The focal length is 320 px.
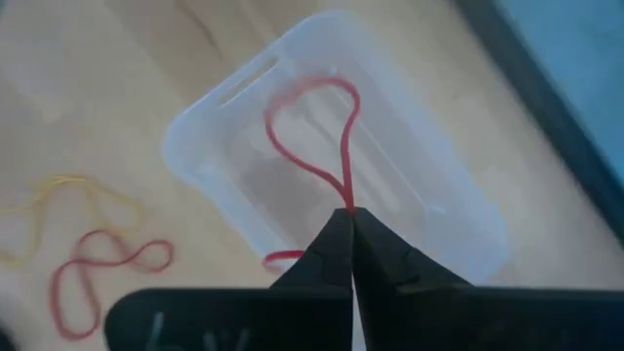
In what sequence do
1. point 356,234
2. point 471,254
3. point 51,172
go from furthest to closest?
point 471,254 → point 51,172 → point 356,234

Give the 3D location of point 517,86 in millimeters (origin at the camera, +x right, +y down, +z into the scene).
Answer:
(192, -83, 290)

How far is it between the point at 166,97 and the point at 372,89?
0.568ft

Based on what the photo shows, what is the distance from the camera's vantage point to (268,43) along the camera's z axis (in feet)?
0.870

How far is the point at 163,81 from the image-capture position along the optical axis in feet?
0.840

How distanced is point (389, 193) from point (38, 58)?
0.995 ft

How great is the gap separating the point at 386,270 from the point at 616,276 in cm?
37.7

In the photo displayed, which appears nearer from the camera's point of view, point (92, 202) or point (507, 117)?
point (92, 202)

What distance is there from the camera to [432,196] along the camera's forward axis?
28.2cm

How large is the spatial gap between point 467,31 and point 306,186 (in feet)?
0.665

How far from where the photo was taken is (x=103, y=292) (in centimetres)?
25.2

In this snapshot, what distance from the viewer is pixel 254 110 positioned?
264mm

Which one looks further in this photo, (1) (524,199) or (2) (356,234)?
(1) (524,199)

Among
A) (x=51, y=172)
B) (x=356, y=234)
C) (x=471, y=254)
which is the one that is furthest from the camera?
(x=471, y=254)

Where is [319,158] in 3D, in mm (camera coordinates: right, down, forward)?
(8, -15, 270)

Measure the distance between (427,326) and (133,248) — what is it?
10.47 inches

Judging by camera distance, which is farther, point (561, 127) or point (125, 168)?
point (561, 127)

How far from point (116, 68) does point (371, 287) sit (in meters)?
0.271

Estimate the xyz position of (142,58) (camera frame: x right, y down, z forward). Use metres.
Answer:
(-0.135, -0.096, 0.254)

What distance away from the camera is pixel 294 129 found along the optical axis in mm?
268

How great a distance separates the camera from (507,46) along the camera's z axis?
288 millimetres

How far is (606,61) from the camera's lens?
0.299m

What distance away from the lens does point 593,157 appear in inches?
11.70
